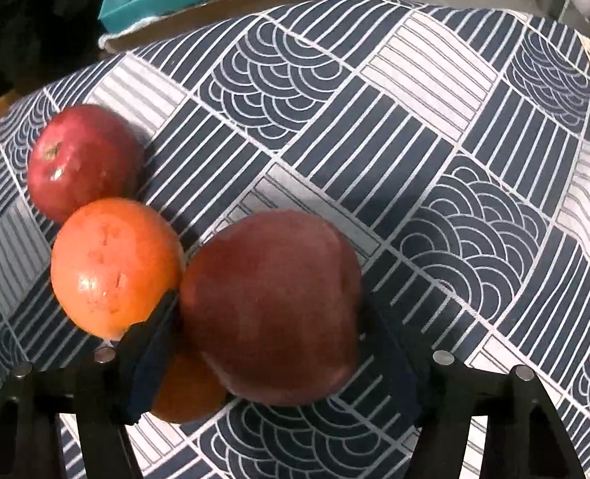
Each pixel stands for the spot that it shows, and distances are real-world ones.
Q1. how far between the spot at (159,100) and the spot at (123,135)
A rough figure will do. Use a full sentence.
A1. distance from the spot at (159,100) to the spot at (123,135) is roughly 5 centimeters

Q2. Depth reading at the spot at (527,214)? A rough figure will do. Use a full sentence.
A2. The range from the camera to the spot at (527,214) is 13 centimeters.

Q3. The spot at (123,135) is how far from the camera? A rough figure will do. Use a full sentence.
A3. Judging by eye, the spot at (123,135) is 14 centimeters from the camera.

